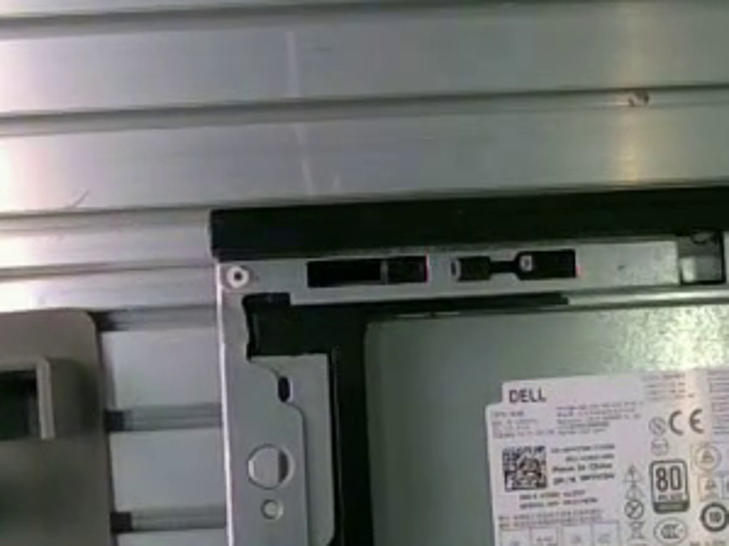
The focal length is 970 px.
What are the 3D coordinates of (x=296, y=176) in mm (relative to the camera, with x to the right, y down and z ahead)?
(-28, -38, 388)

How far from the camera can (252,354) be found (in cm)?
20.8

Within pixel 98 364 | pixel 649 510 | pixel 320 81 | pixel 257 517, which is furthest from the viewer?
pixel 320 81

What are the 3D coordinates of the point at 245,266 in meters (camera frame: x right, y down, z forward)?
(-0.027, -0.001, 0.213)

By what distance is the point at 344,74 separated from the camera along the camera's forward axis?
0.394 m

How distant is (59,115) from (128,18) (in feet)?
0.156

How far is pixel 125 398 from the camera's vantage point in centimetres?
37.1

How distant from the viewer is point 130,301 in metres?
0.376

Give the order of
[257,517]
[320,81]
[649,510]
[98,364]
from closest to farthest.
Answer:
[257,517] → [649,510] → [98,364] → [320,81]

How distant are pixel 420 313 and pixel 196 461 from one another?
17.8 cm

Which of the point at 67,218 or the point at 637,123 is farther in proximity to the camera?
the point at 637,123

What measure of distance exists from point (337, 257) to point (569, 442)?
6.9cm

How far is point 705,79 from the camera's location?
40.8 cm

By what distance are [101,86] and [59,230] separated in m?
0.060

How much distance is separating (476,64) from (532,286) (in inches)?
7.89

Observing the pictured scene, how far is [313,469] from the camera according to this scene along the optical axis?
0.206m

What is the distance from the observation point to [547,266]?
0.720 feet

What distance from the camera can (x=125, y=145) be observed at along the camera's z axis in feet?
1.256

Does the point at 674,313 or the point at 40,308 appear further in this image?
the point at 40,308

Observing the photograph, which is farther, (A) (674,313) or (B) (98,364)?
(B) (98,364)

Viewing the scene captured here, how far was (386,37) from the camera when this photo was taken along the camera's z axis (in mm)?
398

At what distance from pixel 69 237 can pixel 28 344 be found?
4.5 centimetres

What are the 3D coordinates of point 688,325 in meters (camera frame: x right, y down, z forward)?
(0.076, 0.013, 0.230)
